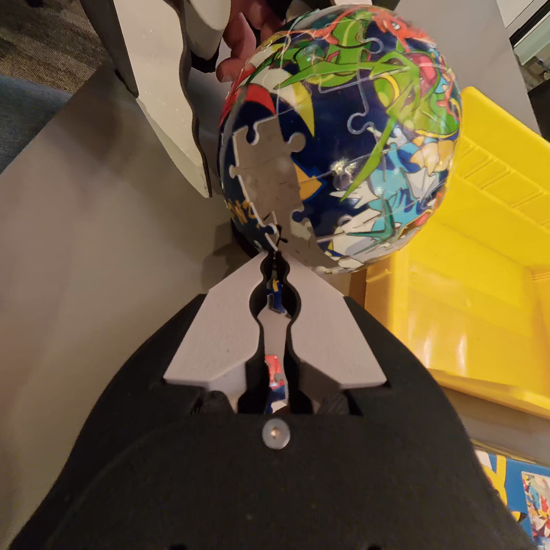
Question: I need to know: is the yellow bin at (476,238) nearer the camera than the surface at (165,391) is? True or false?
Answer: false

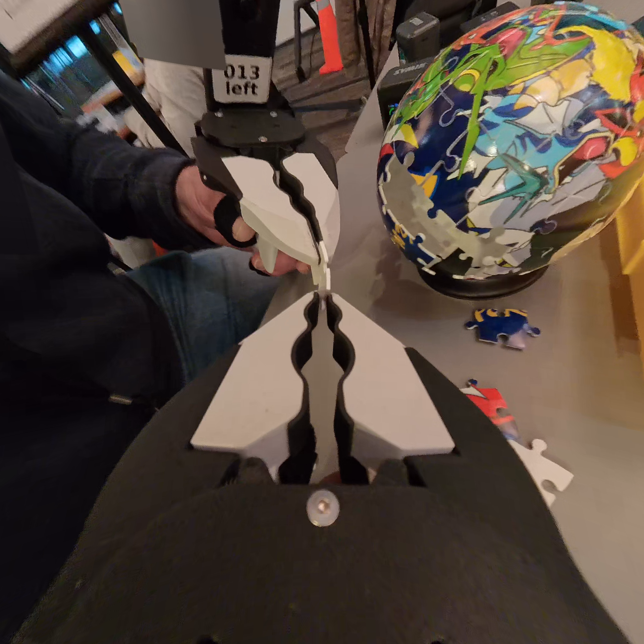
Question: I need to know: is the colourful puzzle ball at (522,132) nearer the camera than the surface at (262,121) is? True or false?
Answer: true

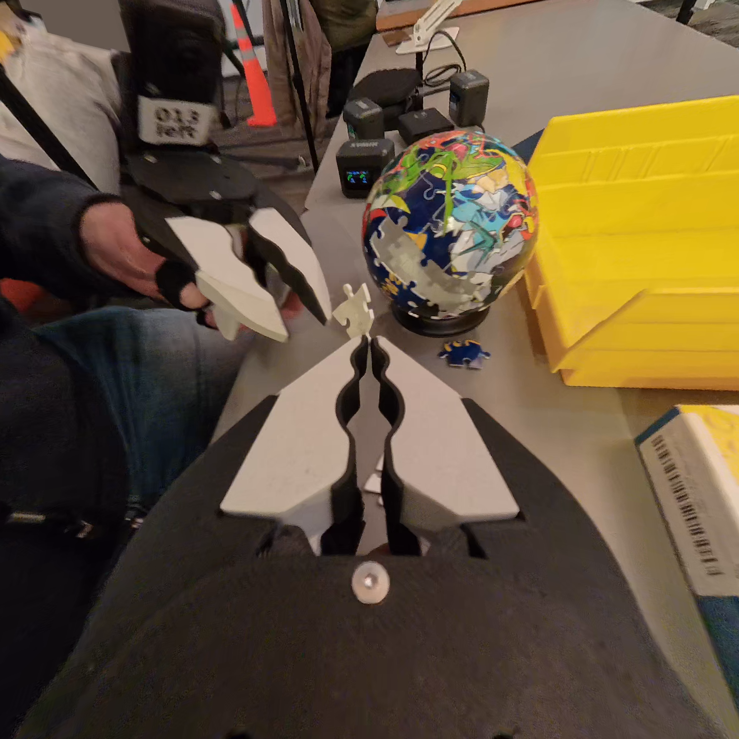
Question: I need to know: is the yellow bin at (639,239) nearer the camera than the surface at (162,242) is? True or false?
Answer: false

